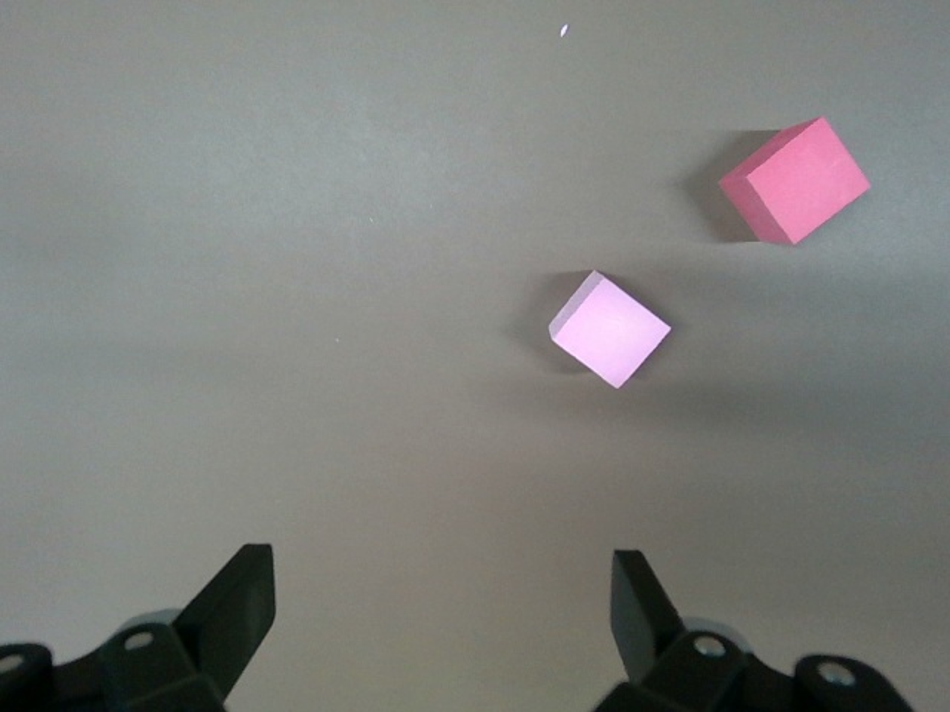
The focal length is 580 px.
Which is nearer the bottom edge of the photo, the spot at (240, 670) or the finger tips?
the spot at (240, 670)
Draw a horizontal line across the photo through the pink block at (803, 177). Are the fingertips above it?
no
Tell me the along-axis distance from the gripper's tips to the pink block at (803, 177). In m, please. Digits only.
0.239
